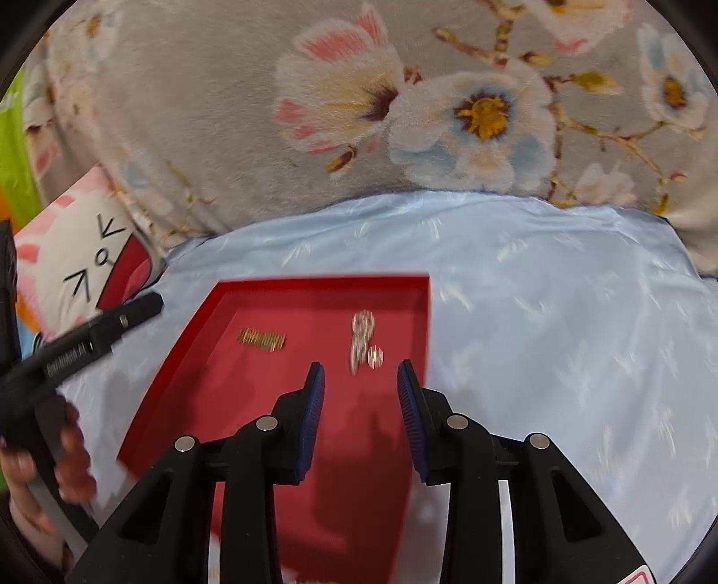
Q1. I need the depth offset of the point at x=581, y=279 relative to the point at x=565, y=418, please.
A1. 6.8 centimeters

Q2. does the point at x=252, y=390 exceed 20 centimeters in distance from the camera
(yes/no)
A2. yes

Q3. Tell me the distance from the viewpoint to the point at x=411, y=123.
A3. 28.3 centimeters

Q4. What distance is the point at x=334, y=519 from the camera at?
A4. 15.0 centimeters

Q5. How much farther off is the point at x=374, y=268 than the point at x=376, y=363?
A5. 6.8 centimeters

Q6. Give me the direct distance from the point at x=581, y=279 to the point at x=252, y=390.
A6. 35.2 centimeters

